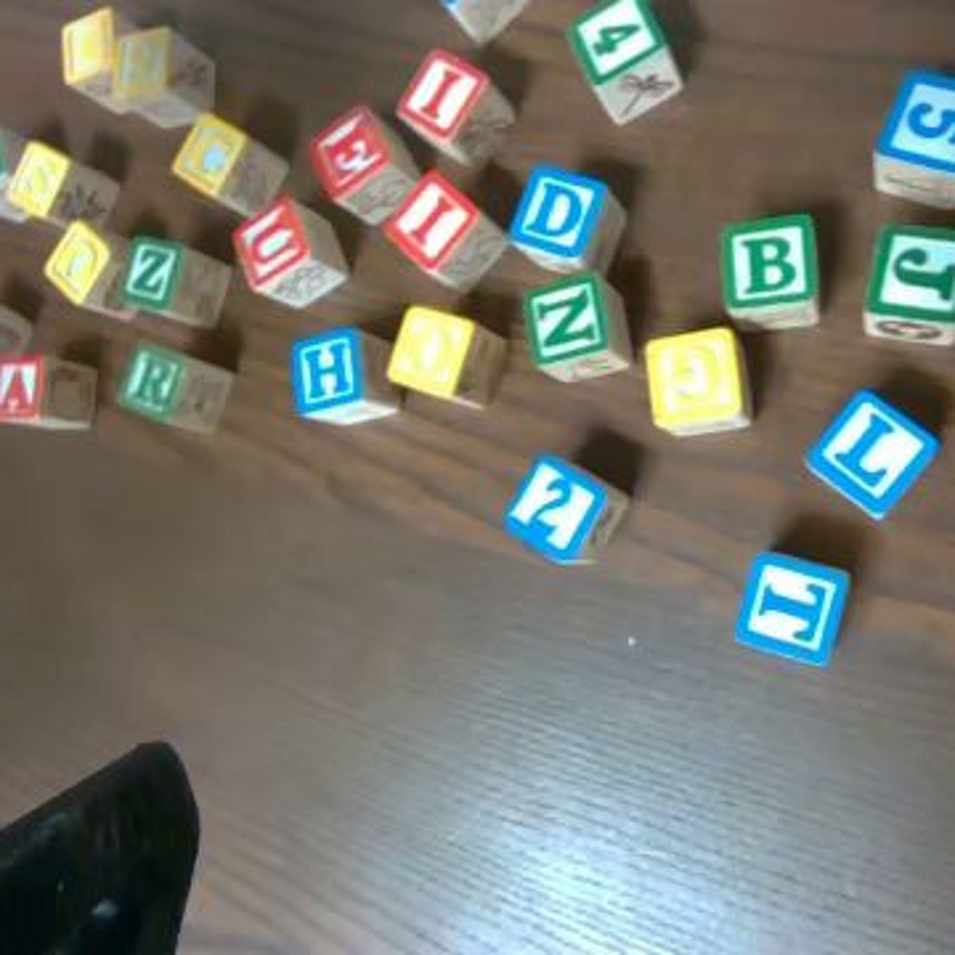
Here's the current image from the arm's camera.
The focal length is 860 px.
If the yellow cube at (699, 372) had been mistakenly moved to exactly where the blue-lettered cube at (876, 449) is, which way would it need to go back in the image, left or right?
Left.
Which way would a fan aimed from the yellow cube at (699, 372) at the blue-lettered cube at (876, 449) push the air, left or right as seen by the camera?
Right.
